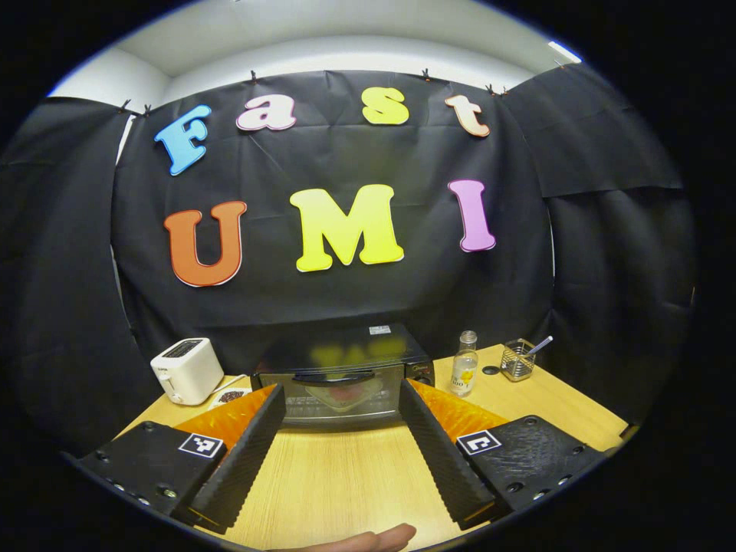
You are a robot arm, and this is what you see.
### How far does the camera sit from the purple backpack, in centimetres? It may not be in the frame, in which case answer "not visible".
not visible

